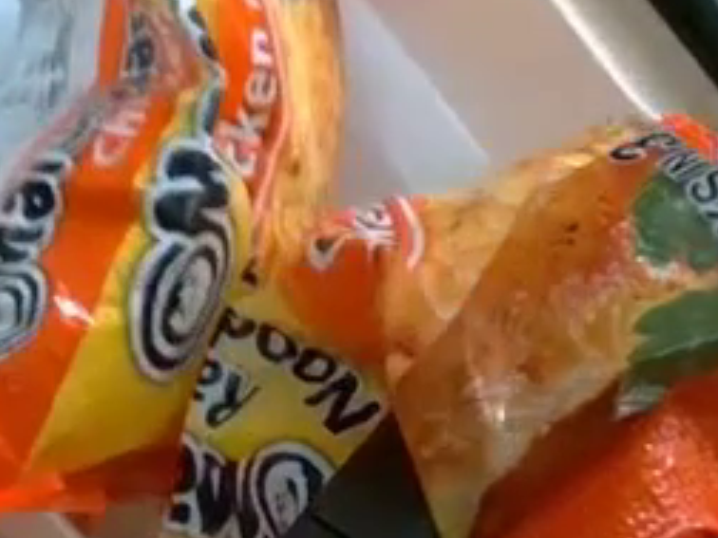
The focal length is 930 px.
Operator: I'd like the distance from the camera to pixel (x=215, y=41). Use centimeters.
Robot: 13.1 centimeters or so.
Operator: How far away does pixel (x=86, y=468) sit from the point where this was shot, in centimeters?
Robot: About 11.6 centimeters from the camera.
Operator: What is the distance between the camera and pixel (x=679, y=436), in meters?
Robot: It's about 0.076 meters away.
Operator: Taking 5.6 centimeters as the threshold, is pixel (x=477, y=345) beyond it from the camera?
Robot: yes
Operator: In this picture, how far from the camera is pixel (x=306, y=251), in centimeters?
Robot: It's about 11.2 centimeters away.
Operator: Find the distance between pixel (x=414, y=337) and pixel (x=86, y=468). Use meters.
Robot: That's roughly 0.049 meters.
